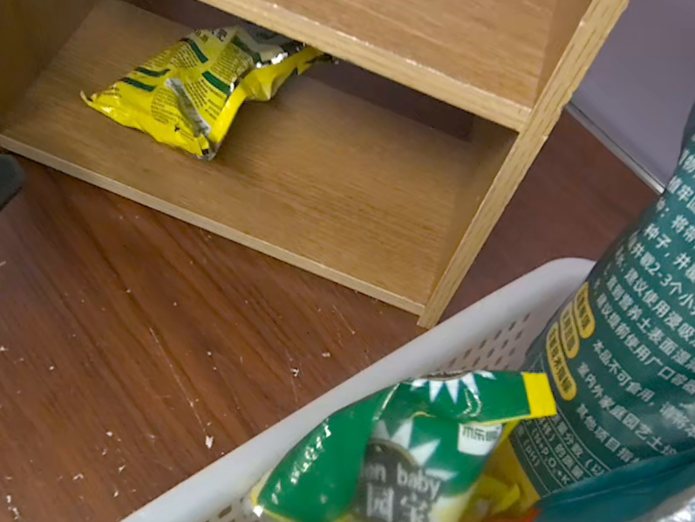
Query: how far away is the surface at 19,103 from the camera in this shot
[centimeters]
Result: 42.4 centimeters
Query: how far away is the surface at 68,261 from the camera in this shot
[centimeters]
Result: 38.3 centimeters
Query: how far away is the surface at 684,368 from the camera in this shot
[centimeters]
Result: 19.8 centimeters
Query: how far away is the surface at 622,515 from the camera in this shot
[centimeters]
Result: 18.3 centimeters
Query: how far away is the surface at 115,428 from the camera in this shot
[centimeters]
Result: 32.8 centimeters
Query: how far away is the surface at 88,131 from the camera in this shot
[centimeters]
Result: 42.6 centimeters
